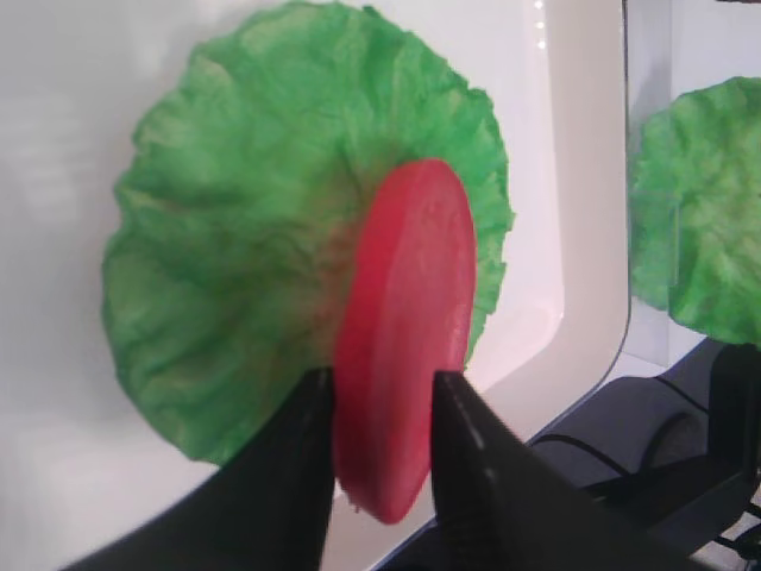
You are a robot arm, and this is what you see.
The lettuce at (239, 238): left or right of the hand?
Left

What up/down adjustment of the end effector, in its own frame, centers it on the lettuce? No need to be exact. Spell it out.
Up by twenty-eight millimetres

